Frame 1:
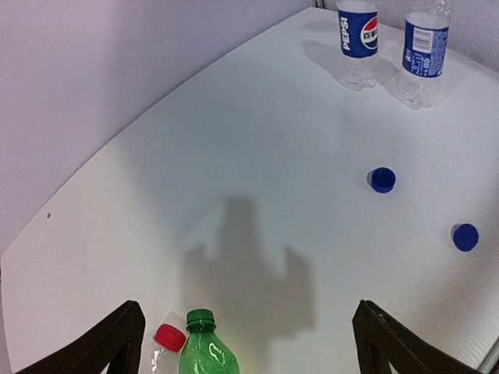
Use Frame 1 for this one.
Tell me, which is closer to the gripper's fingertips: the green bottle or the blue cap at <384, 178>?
The green bottle

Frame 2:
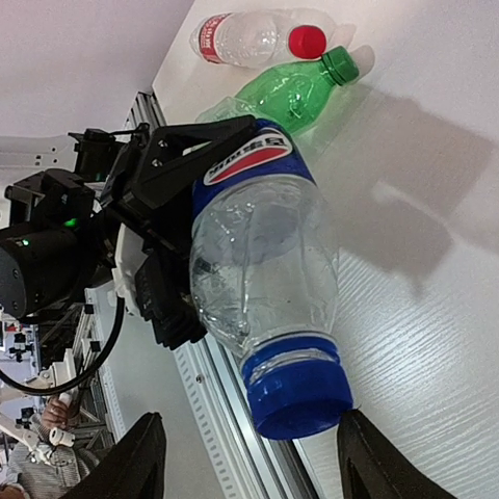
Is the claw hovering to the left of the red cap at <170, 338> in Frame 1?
No

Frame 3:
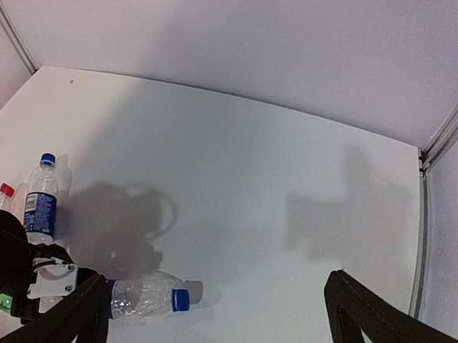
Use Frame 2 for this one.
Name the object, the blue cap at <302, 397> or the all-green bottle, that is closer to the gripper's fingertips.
The blue cap

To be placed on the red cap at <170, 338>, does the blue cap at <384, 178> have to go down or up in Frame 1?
Down

